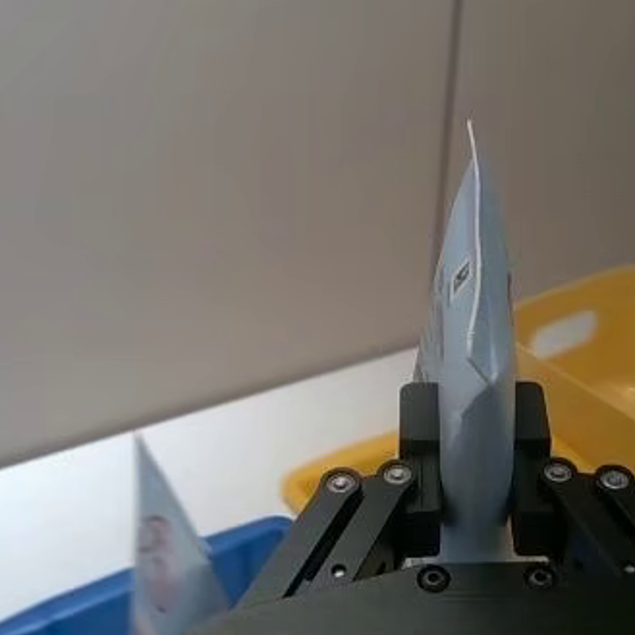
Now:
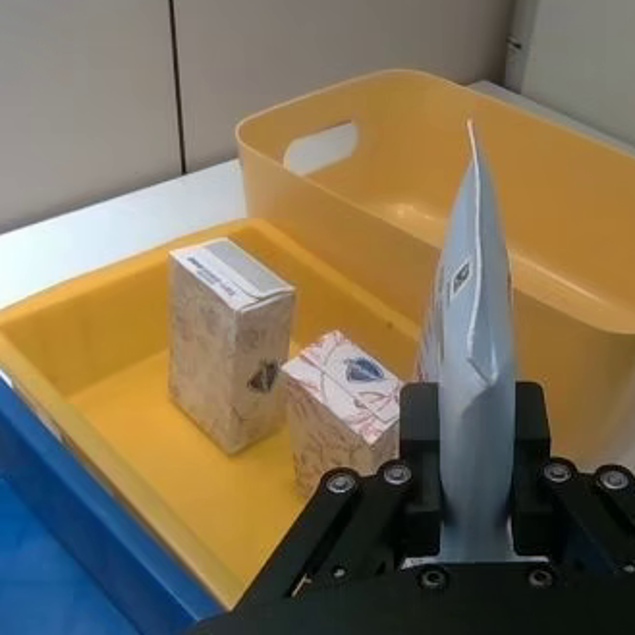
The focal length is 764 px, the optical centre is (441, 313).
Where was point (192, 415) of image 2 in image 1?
hidden
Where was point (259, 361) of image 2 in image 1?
hidden
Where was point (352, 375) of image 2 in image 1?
hidden
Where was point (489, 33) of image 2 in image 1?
out of view
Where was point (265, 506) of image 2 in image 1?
out of view
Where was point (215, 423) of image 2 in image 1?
hidden
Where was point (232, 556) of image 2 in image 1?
out of view
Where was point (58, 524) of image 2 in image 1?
out of view
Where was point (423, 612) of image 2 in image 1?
on the gripper
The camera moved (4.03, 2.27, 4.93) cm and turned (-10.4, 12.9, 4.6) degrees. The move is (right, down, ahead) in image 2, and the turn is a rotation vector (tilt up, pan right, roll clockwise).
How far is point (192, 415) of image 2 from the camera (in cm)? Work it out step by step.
In image 1: hidden, so can't triangulate
Depth ≈ 41.0 cm
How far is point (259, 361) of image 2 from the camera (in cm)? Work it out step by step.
In image 1: hidden, so can't triangulate
Depth ≈ 37.2 cm
